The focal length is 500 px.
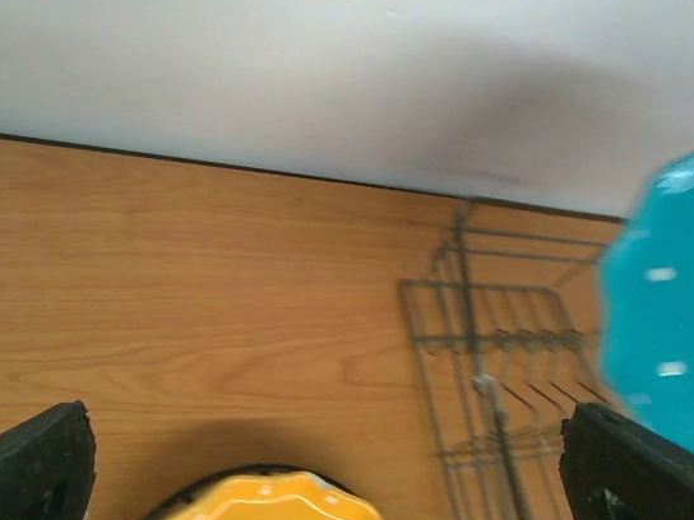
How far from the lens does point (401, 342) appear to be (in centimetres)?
46.2

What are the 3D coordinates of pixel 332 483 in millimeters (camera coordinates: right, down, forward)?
(-10, 149, 334)

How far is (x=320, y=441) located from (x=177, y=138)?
28.9cm

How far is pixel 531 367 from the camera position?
514mm

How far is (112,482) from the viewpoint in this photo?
0.318 m

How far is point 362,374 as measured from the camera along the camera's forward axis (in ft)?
1.416

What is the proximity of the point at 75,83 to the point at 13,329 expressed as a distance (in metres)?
0.191

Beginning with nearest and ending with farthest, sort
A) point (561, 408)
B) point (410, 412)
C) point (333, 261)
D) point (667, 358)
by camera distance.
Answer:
point (667, 358) → point (410, 412) → point (333, 261) → point (561, 408)

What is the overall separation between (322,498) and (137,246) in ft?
0.784

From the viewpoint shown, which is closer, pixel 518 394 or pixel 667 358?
pixel 667 358

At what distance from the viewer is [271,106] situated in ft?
1.398

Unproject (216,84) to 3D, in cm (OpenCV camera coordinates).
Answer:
(-10.6, -14.2, 39.5)

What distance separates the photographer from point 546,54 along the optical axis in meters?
0.424

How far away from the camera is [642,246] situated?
256 mm

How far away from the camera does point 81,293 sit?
0.363m

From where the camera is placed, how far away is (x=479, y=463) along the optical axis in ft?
1.434

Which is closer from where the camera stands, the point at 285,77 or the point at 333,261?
the point at 285,77

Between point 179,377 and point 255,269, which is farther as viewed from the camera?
point 255,269

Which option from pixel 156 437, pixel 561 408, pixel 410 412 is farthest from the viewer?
pixel 561 408

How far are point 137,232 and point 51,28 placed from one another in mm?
159

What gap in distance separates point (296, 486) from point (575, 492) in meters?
0.262

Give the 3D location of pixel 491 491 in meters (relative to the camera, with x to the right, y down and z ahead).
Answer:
(0.122, 0.196, 0.431)

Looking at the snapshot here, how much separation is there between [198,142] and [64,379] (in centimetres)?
23.1
